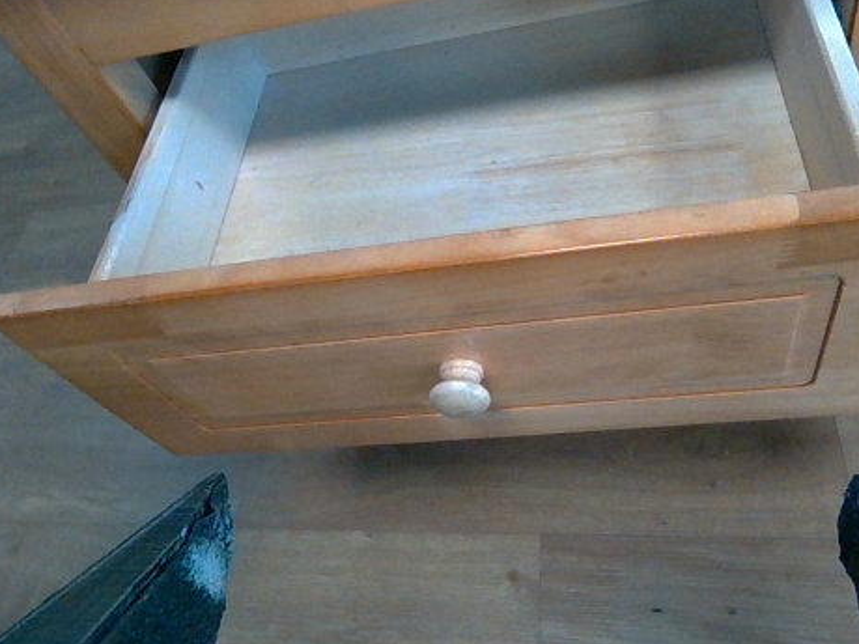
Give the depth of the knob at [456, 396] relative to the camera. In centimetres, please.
30.0 centimetres.
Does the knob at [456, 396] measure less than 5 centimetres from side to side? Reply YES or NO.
YES.
